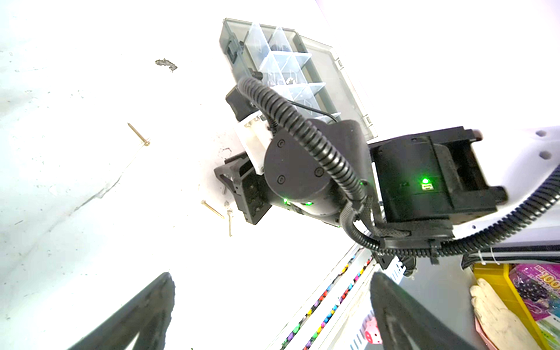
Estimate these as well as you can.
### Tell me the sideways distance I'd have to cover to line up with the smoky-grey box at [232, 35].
7.2 cm left.

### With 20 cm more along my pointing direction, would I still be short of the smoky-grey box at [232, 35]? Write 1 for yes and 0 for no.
1

